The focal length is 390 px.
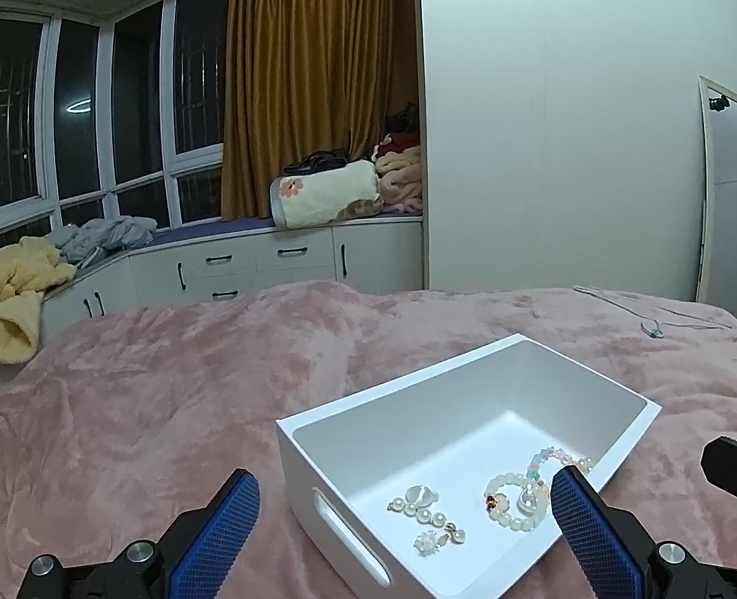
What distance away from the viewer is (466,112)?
44.63 inches

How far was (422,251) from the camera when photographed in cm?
147.1

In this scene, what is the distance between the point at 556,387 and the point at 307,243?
54.88 inches

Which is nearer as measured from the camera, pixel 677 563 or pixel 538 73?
pixel 677 563

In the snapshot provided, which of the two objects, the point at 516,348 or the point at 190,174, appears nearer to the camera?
the point at 516,348

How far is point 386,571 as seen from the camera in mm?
169

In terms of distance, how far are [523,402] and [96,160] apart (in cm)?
288.7

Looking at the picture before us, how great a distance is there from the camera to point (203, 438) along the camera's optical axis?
34.4cm

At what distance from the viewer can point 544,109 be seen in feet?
3.67

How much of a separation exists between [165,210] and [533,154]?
217.6cm

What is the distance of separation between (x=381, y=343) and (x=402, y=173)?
3.780ft

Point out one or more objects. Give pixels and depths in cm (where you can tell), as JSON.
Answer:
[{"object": "pink bed cover", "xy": [145, 411], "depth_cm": 46.7}, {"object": "beaded bracelet", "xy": [516, 500]}, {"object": "white box", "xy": [525, 367], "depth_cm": 41.1}, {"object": "thin necklace", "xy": [652, 326]}]

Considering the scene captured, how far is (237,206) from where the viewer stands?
2124mm

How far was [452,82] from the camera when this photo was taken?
43.32 inches

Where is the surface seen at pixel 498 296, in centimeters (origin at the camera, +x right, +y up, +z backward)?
(27.4, 1.0, -79.6)

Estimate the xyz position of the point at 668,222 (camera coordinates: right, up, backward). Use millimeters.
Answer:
(1194, 377, -1220)

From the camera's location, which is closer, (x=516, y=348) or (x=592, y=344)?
(x=516, y=348)

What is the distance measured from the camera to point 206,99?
6.665 ft
